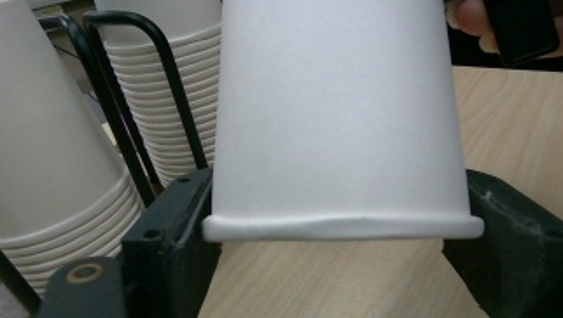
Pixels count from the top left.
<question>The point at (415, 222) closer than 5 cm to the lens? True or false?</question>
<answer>False</answer>
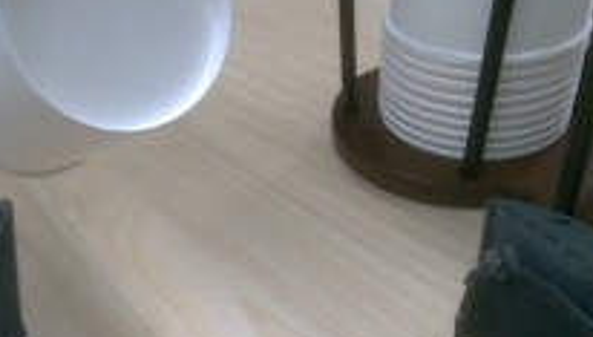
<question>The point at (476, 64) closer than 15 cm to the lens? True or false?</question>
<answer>False</answer>
